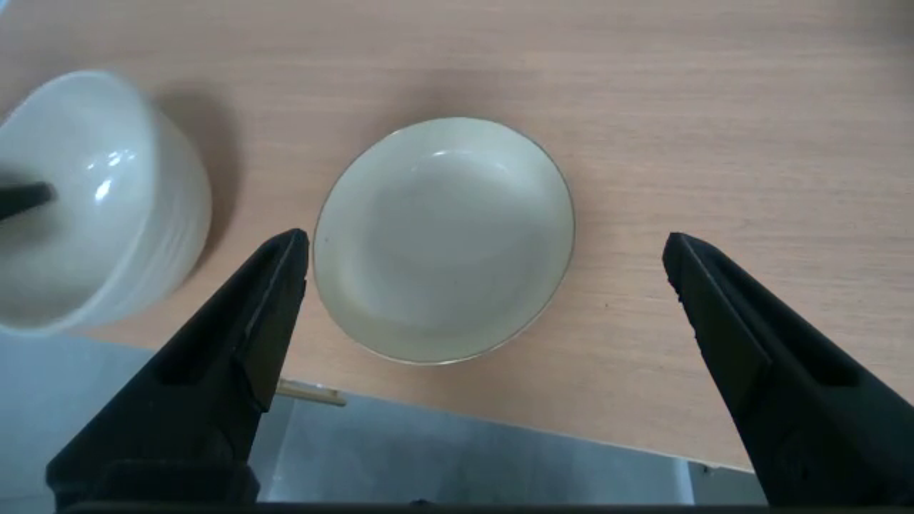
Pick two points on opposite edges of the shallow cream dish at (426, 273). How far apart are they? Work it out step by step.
Actual span ≈ 14.5 cm
Edge pixels: (385, 357), (501, 125)
Apparent span = √((501 − 385)² + (357 − 125)²) = 259 px
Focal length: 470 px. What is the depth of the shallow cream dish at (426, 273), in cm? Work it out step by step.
Distance = focal length × actual span / apparent span = 470 × 14.5 / 259 = 26.3 cm
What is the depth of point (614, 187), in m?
0.262
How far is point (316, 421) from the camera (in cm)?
100.6
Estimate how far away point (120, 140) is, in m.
0.322
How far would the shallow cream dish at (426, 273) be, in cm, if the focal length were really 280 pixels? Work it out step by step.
Distance = focal length × actual span / apparent span = 280 × 14.5 / 259 = 15.7 cm
